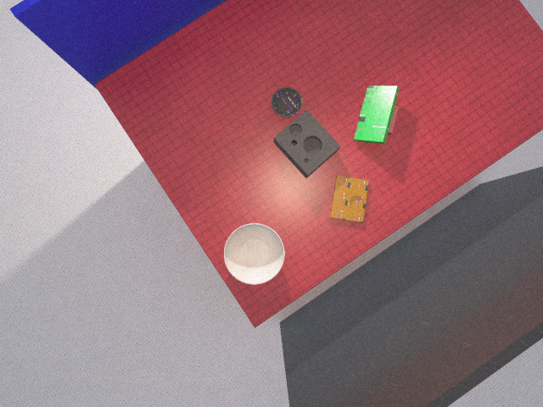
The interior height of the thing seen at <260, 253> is 0.05m.
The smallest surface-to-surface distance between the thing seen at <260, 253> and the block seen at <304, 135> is 0.17m.
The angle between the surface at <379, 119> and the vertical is 57 deg.
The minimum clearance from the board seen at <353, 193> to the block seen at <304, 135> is 0.05m.
